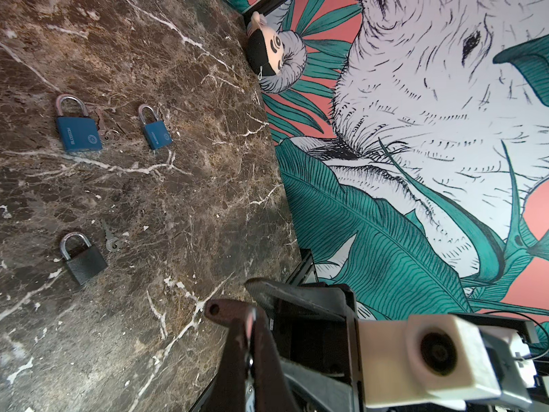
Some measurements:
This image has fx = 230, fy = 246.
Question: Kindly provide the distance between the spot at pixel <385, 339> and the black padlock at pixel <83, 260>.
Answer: ~29.1 cm

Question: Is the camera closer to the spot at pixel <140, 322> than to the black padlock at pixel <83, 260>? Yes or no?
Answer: no

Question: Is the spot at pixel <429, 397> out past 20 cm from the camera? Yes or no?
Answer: no

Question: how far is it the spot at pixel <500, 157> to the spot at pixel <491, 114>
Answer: That's roughly 9.2 cm.

